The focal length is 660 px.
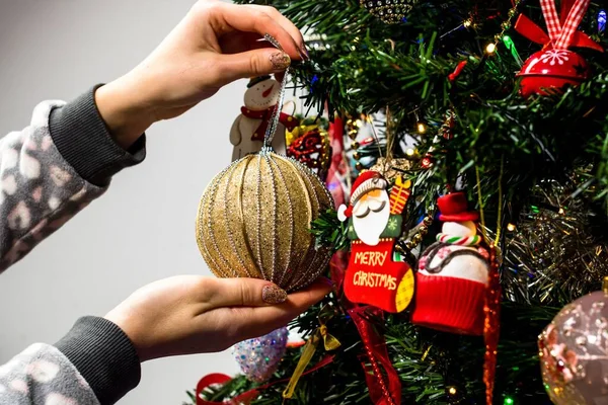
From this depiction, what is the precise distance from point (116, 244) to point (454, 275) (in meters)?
1.16

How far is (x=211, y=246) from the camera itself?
636 mm

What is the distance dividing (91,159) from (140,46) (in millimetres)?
737

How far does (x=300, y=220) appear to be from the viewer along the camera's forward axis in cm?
62

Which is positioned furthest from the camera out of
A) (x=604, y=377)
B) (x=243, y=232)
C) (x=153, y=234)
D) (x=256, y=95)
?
(x=153, y=234)

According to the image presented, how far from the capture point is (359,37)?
68cm

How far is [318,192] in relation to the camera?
0.65 metres

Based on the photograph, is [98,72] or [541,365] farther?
[98,72]

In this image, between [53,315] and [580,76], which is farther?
[53,315]

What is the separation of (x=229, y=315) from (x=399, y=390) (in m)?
0.18

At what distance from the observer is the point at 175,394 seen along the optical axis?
1472 mm

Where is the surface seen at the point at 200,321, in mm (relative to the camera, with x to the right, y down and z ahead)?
(-101, 115, 644)

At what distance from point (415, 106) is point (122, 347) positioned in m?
0.35

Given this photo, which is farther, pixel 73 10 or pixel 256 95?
pixel 73 10

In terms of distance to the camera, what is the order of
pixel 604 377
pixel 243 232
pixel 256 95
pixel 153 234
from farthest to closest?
pixel 153 234 > pixel 256 95 > pixel 243 232 > pixel 604 377

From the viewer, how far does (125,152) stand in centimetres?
80

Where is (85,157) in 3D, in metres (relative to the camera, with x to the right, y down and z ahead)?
(-0.26, -0.05, 0.80)

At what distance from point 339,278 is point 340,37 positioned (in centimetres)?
26

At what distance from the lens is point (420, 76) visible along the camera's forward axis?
18.7 inches

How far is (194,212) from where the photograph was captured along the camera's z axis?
1.45 meters

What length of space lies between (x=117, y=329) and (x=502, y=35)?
44cm

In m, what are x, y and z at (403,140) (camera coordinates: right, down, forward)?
(0.12, -0.07, 0.79)

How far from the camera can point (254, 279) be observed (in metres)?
0.64
